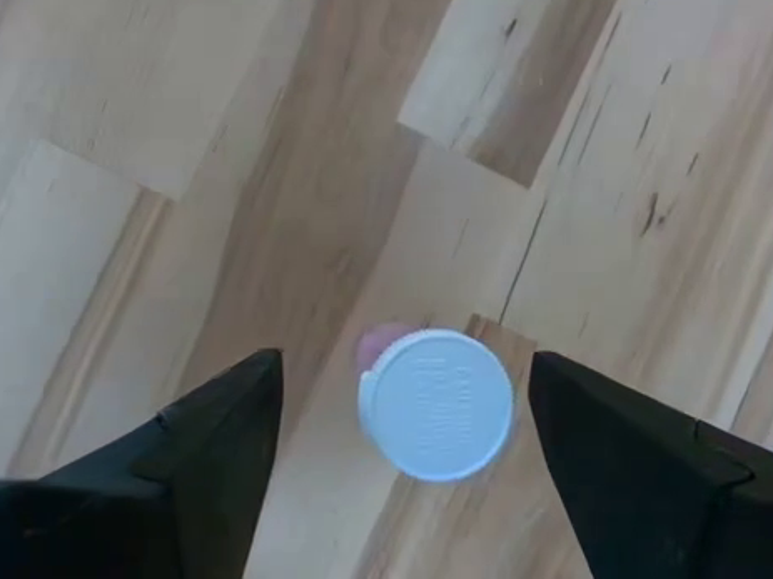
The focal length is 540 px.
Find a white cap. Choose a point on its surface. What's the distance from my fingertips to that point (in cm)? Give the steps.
Where the fingertips would meet: at (417, 377), depth ≈ 11.0 cm
White cap: at (436, 386), depth ≈ 9.5 cm
Ahead = object depth - fingertip depth = 9.5 - 11.0 = -1.5 cm
Right of the fingertips ≈ 0.2 cm
Down from the fingertips ≈ -0.1 cm
Distance = √(ahead² + right² + down²) = √((-1.5)² + 0.2² + (-0.1)²) = 1.5 cm
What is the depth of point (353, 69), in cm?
15.7
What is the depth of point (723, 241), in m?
0.165
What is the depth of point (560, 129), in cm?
16.1
